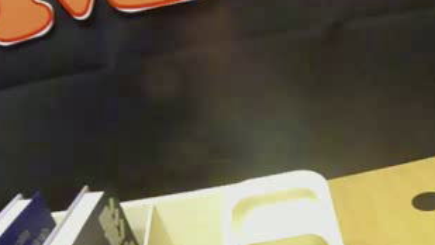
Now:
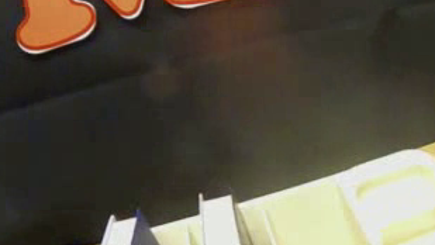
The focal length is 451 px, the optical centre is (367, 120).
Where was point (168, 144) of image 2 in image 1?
[118, 140]
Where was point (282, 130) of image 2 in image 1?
[226, 137]
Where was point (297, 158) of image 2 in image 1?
[243, 166]
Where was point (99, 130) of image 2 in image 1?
[58, 120]
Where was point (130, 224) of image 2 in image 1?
[21, 206]
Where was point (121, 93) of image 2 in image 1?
[77, 88]
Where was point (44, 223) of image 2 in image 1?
hidden
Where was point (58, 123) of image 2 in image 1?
[24, 110]
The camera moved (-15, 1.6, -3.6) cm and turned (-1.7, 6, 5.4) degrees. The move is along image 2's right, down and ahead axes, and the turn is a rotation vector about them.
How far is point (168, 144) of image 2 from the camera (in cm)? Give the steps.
Same point in image 1: (118, 140)
Lens distortion: too large to triangulate
Estimated depth ≈ 61.5 cm
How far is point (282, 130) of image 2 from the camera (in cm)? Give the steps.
Same point in image 1: (226, 137)
Lens distortion: too large to triangulate
Estimated depth ≈ 67.1 cm
